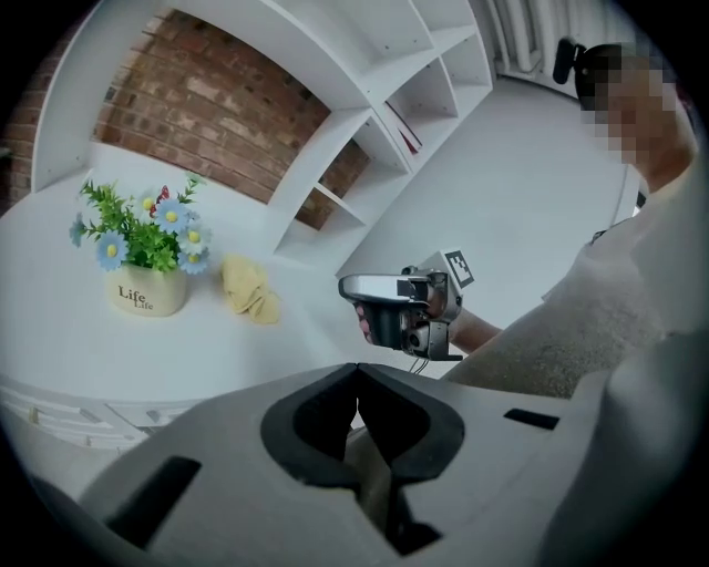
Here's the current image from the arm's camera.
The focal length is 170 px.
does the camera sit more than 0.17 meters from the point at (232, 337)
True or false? true
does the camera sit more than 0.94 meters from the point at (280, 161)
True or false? false
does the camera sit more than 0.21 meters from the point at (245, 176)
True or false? true
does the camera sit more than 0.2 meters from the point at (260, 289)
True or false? true
